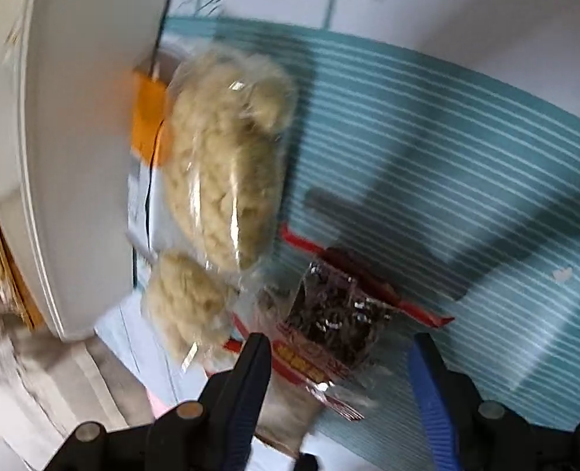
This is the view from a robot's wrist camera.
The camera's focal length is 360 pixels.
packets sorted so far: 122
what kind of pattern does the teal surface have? it has thin parallel lines running across it.
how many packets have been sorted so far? 122 packets have been sorted so far.
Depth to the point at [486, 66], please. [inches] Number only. 3
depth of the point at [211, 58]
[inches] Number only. 5
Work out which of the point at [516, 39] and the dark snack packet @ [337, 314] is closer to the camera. point at [516, 39]
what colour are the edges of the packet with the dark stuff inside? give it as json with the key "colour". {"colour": "red"}
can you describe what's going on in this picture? a few clear plastic packets are lying together on a flat surface, some with pale lumpy contents and one with dark contents and red edges. dark gripper parts poke in along the bottom, and a big plain pale object fills part of the left side.
